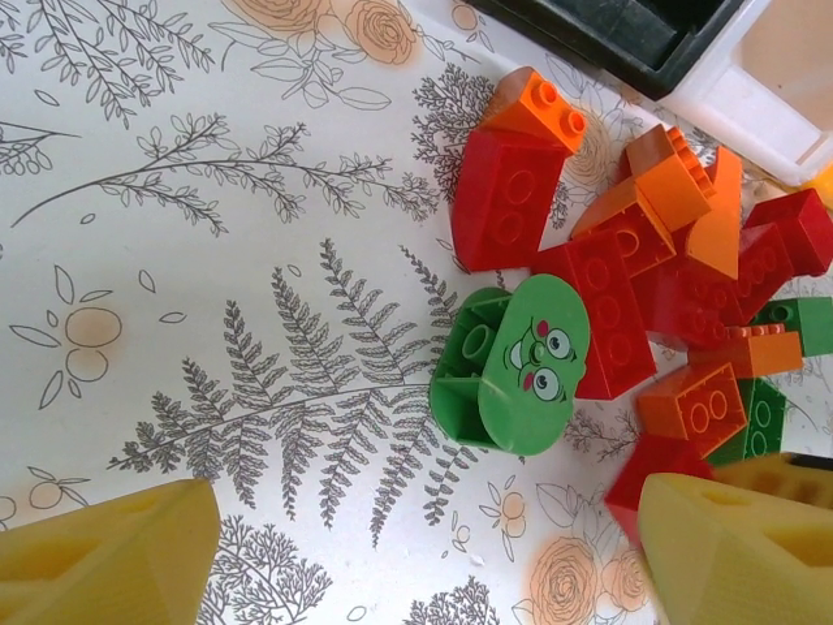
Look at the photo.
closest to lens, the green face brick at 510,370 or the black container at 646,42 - the green face brick
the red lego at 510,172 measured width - 3.6cm
